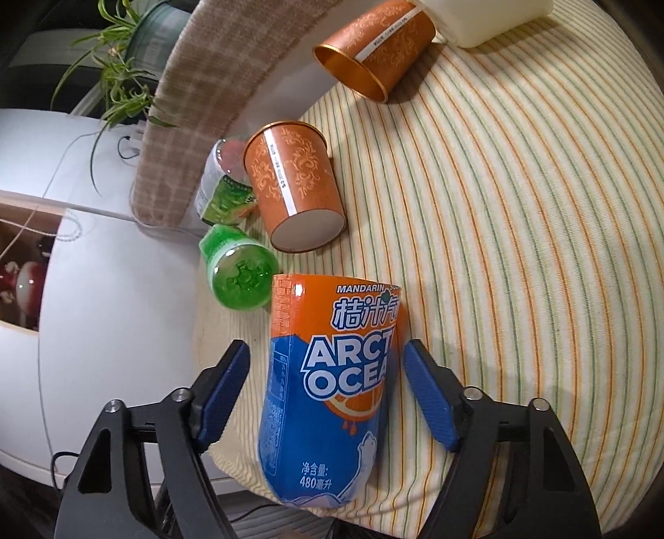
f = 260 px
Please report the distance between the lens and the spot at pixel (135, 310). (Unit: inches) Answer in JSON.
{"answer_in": 17.3}
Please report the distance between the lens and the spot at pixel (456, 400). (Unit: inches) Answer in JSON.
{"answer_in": 2.7}
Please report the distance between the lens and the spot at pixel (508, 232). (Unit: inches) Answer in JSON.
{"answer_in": 3.8}
